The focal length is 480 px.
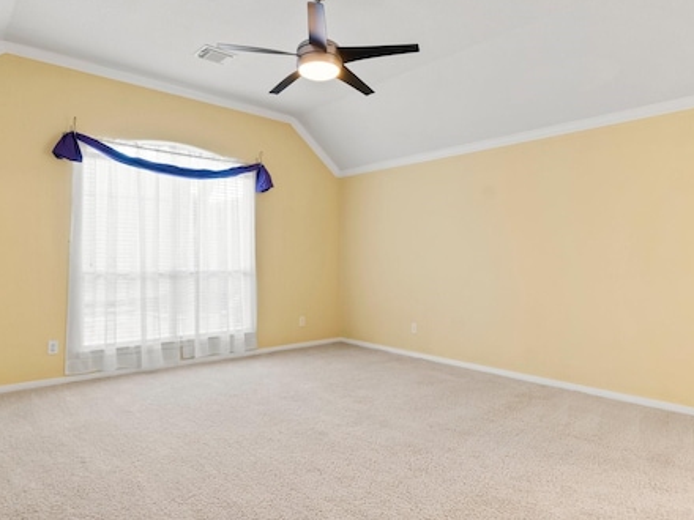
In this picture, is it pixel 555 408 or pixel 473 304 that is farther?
pixel 473 304

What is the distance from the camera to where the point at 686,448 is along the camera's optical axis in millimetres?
2899

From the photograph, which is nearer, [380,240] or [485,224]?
[485,224]

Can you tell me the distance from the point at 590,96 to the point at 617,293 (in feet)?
5.34

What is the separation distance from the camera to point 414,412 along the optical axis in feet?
11.7

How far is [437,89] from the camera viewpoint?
4.47 meters

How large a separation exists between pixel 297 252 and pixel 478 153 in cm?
245

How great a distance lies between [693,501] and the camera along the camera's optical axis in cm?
225

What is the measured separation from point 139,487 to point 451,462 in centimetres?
166

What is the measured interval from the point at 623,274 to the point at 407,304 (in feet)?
7.68

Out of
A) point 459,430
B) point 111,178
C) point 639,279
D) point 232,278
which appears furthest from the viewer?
point 232,278

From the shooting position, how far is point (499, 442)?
9.85 feet

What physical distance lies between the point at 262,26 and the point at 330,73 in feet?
2.83

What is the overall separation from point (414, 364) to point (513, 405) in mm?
1490

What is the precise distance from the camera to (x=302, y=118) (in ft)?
19.2

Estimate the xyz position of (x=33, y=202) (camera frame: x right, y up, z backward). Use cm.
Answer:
(-268, 49, -411)

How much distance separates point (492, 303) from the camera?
4.78m

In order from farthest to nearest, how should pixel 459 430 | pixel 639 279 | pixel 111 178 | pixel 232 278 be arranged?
1. pixel 232 278
2. pixel 111 178
3. pixel 639 279
4. pixel 459 430

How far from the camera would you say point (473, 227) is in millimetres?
4951

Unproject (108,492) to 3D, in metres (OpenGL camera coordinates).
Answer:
(-1.17, -1.14, -2.33)

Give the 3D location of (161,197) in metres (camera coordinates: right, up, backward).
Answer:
(-1.85, 0.62, -4.80)

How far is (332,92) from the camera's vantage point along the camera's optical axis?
5015 millimetres

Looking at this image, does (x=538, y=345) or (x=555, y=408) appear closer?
(x=555, y=408)
